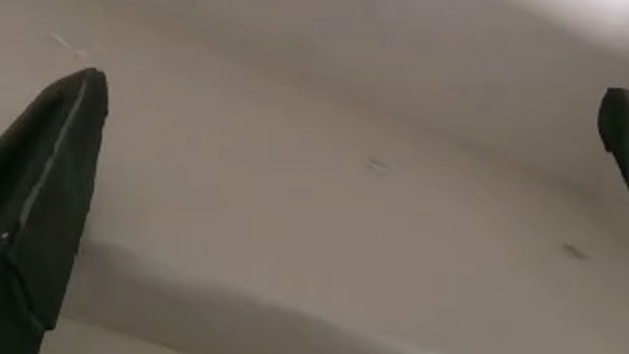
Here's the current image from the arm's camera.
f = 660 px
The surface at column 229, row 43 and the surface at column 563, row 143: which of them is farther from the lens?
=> surface at column 563, row 143
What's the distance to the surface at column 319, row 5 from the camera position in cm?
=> 24.0
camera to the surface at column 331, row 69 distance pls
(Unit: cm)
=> 25.0
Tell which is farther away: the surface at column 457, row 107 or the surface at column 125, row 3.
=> surface at column 457, row 107
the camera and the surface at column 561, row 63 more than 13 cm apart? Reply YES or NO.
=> YES
